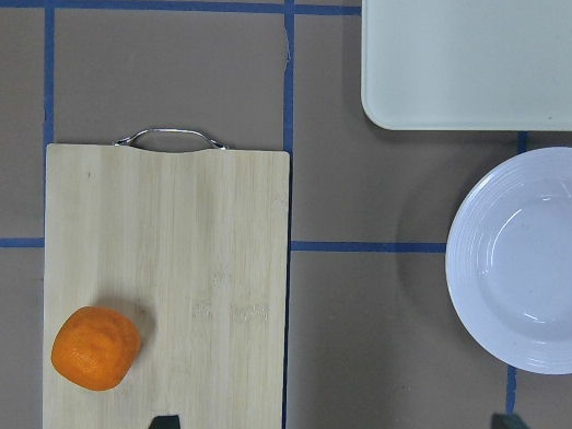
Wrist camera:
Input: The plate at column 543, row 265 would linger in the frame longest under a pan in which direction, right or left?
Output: right
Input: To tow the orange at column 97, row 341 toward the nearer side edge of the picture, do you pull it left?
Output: yes
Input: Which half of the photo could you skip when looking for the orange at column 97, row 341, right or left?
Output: right
